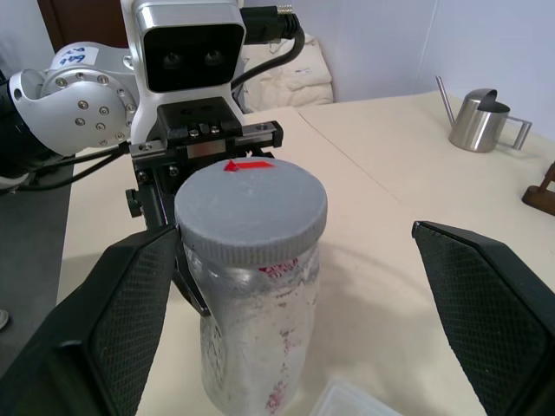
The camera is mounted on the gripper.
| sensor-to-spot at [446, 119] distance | 67.5 cm |
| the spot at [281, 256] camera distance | 10.0 cm |
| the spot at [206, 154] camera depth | 16.4 cm |
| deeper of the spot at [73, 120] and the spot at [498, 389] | the spot at [73, 120] |
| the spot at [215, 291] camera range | 11.1 cm |
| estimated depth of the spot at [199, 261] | 10.6 cm |
